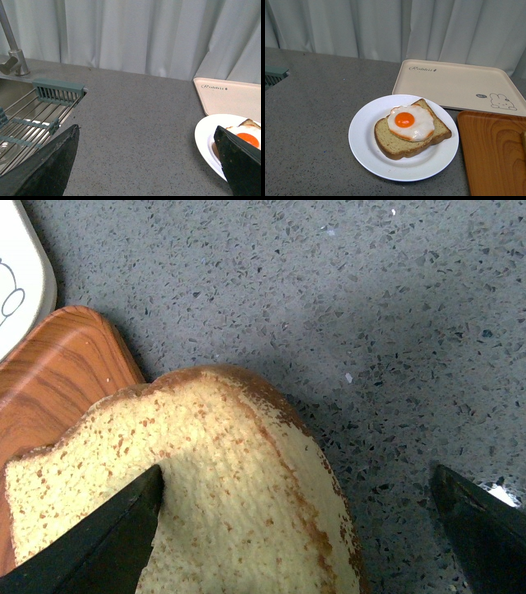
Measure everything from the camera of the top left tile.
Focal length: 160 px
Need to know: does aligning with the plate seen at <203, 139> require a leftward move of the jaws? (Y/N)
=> N
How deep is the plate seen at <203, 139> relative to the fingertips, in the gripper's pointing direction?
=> Along the tool axis, the plate seen at <203, 139> sits beyond the tool tip by 200 millimetres.
